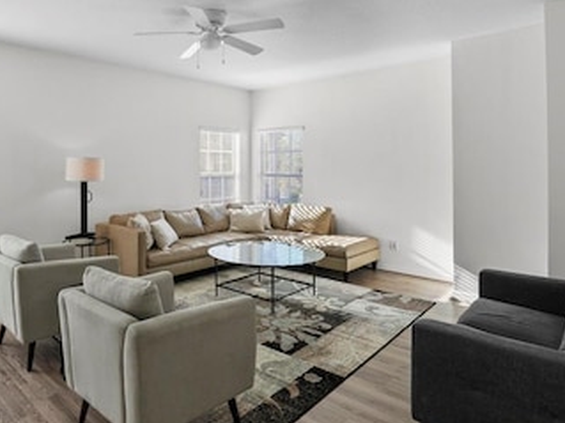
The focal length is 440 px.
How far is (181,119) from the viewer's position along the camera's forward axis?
245 inches

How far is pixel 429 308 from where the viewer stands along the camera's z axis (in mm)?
4691

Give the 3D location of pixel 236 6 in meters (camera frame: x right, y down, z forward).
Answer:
(-0.40, -1.71, 3.43)

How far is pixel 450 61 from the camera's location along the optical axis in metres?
5.38

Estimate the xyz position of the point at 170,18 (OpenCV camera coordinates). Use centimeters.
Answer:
(-100, -173, 361)

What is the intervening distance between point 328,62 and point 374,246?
246 cm

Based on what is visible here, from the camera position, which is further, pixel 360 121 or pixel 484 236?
pixel 360 121

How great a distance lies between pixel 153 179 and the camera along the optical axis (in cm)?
587

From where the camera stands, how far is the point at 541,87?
4.46 metres

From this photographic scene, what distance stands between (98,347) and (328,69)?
16.1ft

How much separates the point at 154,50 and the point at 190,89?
1.70 m

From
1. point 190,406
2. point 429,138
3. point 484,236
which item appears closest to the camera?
point 190,406

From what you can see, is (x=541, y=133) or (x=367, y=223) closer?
(x=541, y=133)

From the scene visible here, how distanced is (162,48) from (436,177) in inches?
144

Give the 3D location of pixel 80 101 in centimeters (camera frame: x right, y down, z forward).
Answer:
(-246, -133, 482)

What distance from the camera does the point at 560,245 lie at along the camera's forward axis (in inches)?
158

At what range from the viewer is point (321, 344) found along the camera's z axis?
3.61m

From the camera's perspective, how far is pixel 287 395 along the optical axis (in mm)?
2842

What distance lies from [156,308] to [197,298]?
2.50 m

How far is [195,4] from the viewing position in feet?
10.8

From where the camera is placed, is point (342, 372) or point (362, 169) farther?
point (362, 169)

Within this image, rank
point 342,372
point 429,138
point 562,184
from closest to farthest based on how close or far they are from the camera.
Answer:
point 342,372 → point 562,184 → point 429,138

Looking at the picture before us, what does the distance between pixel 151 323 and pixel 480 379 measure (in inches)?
57.9
